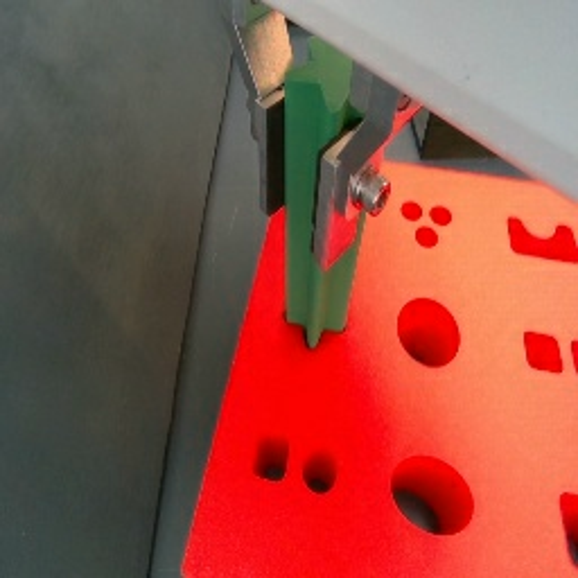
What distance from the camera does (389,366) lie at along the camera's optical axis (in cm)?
19.6

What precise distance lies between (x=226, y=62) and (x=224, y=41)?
2.7cm

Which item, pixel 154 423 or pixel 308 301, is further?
pixel 154 423

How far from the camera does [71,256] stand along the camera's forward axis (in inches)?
8.51

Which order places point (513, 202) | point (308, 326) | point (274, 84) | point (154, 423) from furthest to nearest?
point (513, 202), point (154, 423), point (308, 326), point (274, 84)

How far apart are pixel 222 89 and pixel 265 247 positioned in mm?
224

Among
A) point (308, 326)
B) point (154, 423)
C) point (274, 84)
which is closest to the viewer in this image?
point (274, 84)

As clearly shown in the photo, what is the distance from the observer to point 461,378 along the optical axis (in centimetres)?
19.1

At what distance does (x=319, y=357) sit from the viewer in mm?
201

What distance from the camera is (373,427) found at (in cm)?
18.1

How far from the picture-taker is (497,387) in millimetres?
188

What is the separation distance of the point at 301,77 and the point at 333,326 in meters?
0.109

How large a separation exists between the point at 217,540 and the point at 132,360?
0.351 ft

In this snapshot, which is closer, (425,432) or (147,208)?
(425,432)

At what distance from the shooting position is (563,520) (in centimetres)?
17.2

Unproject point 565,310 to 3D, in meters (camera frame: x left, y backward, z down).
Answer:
(-0.168, -0.207, 0.008)

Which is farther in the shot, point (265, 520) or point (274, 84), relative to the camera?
point (265, 520)

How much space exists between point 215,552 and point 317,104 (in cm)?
14.8

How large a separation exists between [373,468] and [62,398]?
16.6 centimetres

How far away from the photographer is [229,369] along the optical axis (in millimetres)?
255

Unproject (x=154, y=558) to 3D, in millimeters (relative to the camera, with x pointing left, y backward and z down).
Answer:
(74, -202, 116)

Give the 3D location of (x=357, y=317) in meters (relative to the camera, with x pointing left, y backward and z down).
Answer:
(-0.045, -0.211, 0.012)

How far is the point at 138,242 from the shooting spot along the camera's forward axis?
256 millimetres
